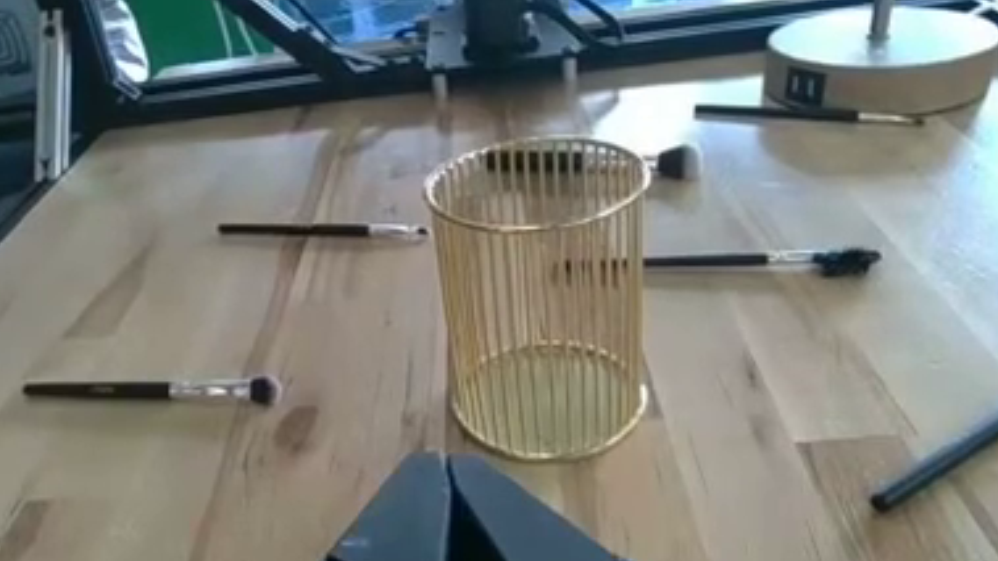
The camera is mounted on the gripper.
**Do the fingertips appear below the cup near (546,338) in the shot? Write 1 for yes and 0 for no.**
1

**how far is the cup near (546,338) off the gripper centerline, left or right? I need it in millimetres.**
right by 51

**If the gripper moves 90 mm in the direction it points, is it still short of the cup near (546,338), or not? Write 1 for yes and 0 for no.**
1

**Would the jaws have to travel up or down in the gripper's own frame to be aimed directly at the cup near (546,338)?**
down

